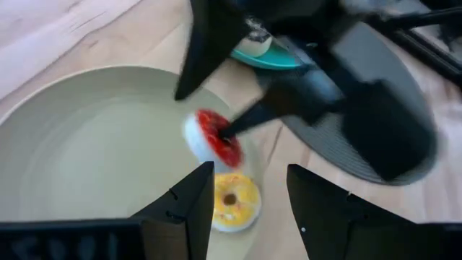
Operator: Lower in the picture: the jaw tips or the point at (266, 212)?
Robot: the point at (266, 212)
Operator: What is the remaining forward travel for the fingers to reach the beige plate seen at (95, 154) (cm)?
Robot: 7.1
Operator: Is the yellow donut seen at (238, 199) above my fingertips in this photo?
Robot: no
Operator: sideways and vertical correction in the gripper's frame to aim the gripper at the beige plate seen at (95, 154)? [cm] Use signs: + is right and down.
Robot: -12.0, 2.5
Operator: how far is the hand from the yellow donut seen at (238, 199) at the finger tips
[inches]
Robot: 3.5
